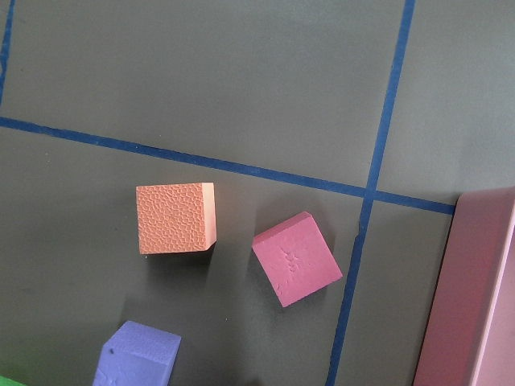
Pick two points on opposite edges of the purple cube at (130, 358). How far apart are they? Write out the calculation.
Physical size ≈ 6.3 cm
Edges: (102, 350), (170, 370)
Size in pixels = √((170 - 102)² + (370 - 350)²) = 71 px
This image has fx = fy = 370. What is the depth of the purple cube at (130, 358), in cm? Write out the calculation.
Depth = focal length × physical size / size in pixels = 370 × 6.3 / 71 = 32.8 cm
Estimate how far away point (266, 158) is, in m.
0.38
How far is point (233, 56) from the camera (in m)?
0.38
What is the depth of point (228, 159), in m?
0.38
